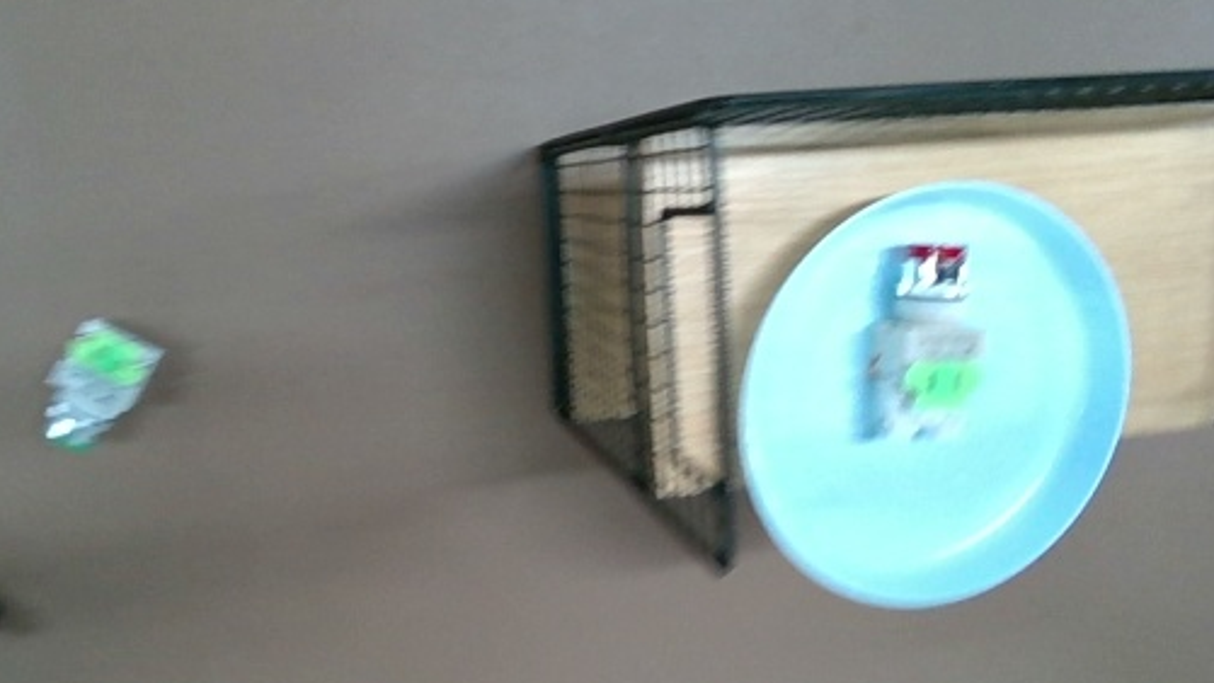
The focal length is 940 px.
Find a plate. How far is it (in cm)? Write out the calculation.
Position in the image: (890, 521)
Opposite edges: (812, 578), (1057, 211)
Apparent size = sqrt((1057 - 812)^2 + (578 - 211)^2) = 441 px
Physical size: about 18.4 cm
Distance = focal length * physical size / apparent size = 940 * 18.4 / 441 = 39.2 cm
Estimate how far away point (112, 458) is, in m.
0.512
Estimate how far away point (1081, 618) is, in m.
0.668
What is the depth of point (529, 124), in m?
0.521
